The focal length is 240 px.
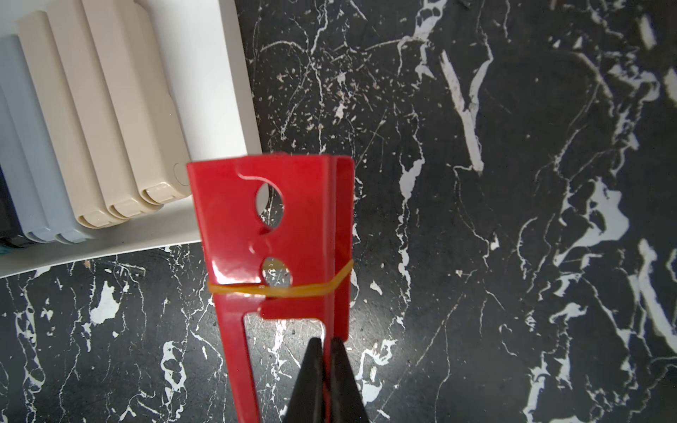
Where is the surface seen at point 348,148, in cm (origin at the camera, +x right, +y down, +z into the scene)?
(1.3, -4.5, 17.6)

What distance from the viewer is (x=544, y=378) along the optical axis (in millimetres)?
166

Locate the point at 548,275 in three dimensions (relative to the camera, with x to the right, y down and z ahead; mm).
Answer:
(148, 39, 161)

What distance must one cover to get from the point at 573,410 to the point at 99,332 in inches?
15.29

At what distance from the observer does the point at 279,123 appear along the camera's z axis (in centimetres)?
18.2

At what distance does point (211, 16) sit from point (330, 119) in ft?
0.397

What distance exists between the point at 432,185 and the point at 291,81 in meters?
0.127

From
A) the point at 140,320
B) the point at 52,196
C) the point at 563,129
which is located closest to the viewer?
the point at 563,129

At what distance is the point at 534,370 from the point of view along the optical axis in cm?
16.6

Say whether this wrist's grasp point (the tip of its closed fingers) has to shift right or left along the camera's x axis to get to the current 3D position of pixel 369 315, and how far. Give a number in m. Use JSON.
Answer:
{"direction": "right", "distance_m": 0.029}

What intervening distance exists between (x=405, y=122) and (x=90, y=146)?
0.224 meters

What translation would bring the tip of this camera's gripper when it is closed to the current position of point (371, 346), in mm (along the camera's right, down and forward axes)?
(31, 45, 87)

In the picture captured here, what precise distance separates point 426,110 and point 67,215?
0.894 feet

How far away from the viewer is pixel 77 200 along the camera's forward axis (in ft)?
0.567

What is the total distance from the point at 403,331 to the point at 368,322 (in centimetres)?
2.6

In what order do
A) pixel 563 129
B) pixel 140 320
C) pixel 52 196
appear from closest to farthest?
pixel 563 129 → pixel 52 196 → pixel 140 320

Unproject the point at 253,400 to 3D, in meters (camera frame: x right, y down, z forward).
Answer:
(-0.028, 0.062, 0.084)

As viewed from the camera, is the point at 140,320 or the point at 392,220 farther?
the point at 140,320

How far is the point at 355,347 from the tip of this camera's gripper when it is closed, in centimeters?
10.2

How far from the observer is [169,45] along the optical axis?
0.626 ft

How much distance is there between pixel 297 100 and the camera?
17.9cm

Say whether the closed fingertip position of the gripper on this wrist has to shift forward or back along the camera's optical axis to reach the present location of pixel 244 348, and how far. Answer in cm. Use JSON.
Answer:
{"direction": "back", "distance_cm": 1.9}

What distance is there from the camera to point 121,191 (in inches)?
6.62

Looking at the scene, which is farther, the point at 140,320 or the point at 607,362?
the point at 140,320

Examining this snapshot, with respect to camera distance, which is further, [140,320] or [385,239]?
[140,320]

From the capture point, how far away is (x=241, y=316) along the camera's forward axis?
0.071 meters

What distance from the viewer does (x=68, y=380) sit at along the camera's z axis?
0.752 feet
